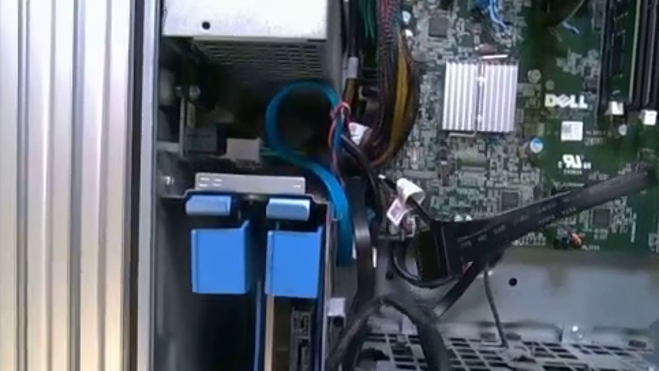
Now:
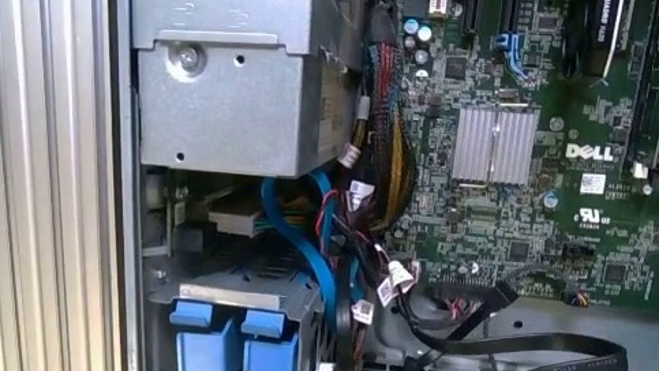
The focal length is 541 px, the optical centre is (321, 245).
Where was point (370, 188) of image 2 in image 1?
[368, 129]
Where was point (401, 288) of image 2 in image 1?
[414, 200]
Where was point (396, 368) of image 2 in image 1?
[395, 335]
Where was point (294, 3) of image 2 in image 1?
out of view
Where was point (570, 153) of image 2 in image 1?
[549, 103]
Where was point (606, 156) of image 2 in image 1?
[581, 104]
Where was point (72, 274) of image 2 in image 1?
[38, 264]
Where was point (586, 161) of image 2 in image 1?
[563, 110]
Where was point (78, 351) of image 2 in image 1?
[39, 353]
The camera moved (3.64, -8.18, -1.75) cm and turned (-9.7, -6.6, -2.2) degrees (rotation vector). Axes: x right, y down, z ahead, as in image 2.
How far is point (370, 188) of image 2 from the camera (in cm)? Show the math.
Match in image 1: (368, 129)
Lens distortion: small
Without the rotation = (368, 129) rotated by (9.7, 6.6, 2.2) degrees = (443, 29)
Shift in y = 29 - 188 = -159 px
Pixels from centre = 29 - 245 = -216 px
Depth = (focal length * move down - pixels from centre * move ahead) / shift = (541 * (-8.18) - (-216) * (-1.75)) / (-159) = (-4425.38 - 378) / (-159) = -4803.38 / (-159) = 30.2 cm
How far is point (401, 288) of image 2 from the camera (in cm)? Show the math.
Match in image 1: (414, 200)
Lens distortion: small
Without the rotation = (414, 200) rotated by (9.7, 6.6, 2.2) degrees = (487, 108)
Shift in y = 108 - 288 = -180 px
Pixels from centre = 108 - 245 = -137 px
Depth = (focal length * move down - pixels from centre * move ahead) / shift = (541 * (-8.18) - (-137) * (-1.75)) / (-180) = (-4425.38 - 239.75) / (-180) = -4665.13 / (-180) = 25.9 cm
